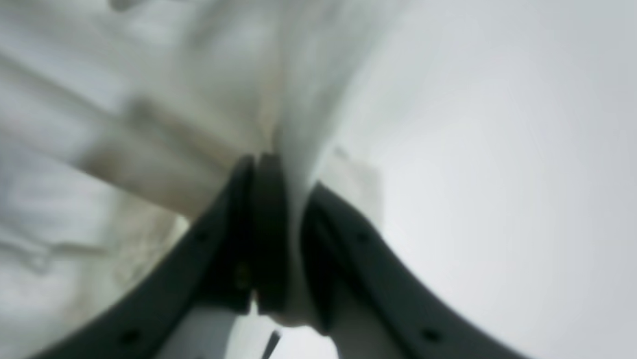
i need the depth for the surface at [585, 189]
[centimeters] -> 24.0 centimeters
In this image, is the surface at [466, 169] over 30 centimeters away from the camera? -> No
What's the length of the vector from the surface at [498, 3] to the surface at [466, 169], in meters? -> 0.090 meters
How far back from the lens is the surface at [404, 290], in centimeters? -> 6.7 centimeters
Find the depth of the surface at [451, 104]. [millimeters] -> 211 millimeters
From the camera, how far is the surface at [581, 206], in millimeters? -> 240 millimeters
